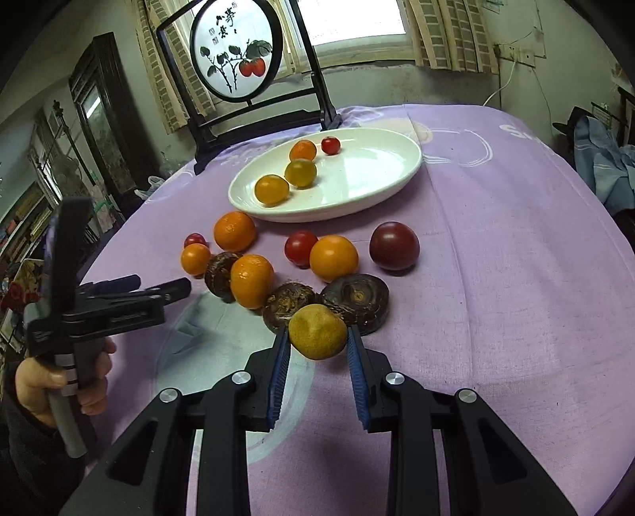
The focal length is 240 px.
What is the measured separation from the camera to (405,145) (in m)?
0.290

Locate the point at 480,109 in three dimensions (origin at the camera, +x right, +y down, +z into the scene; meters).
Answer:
(0.376, -0.376, 0.383)

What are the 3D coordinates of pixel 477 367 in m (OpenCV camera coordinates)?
(0.099, 0.060, 0.120)

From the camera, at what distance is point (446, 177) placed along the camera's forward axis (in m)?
0.249

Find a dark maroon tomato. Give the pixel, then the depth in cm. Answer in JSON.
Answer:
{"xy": [394, 246], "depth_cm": 16.9}

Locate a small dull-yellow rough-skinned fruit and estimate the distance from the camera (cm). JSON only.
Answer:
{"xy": [318, 336], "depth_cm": 10.7}

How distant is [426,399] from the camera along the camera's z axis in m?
0.065

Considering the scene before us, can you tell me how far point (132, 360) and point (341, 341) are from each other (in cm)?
23.0

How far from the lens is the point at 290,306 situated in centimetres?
16.4

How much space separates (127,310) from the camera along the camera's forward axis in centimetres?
12.9

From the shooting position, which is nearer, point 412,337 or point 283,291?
point 412,337

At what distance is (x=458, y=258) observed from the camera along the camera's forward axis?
0.177 m

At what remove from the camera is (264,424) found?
2.46 inches

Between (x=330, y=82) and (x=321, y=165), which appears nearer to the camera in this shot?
(x=321, y=165)

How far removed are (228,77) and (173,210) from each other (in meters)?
0.341

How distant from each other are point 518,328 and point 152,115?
1861 mm

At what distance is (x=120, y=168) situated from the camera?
1.164 m

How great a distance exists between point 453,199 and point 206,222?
324 mm

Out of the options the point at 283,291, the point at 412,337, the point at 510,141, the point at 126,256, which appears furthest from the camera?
the point at 126,256

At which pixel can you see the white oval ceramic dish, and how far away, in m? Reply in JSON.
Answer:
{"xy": [397, 159], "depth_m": 0.295}

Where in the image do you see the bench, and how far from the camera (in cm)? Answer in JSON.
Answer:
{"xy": [496, 318], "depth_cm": 13.5}
